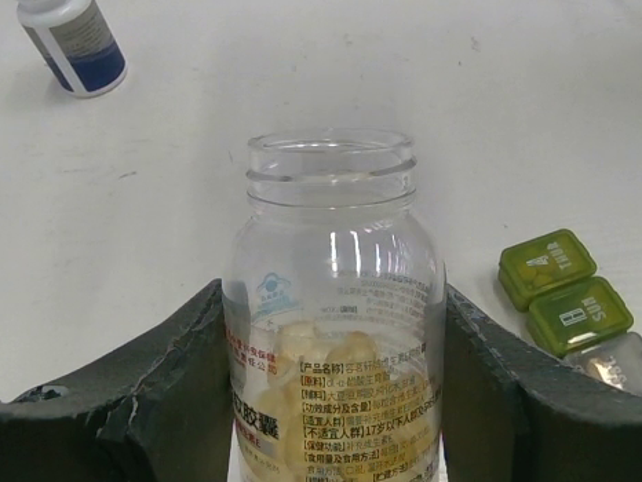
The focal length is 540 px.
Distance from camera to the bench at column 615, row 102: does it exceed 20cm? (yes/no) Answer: yes
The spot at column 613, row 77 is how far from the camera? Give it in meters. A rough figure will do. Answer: roughly 0.36m
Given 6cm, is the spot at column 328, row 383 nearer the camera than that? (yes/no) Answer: no
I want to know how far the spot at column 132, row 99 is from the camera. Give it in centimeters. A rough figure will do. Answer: roughly 40cm
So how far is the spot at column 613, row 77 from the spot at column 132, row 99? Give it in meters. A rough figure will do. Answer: roughly 0.34m
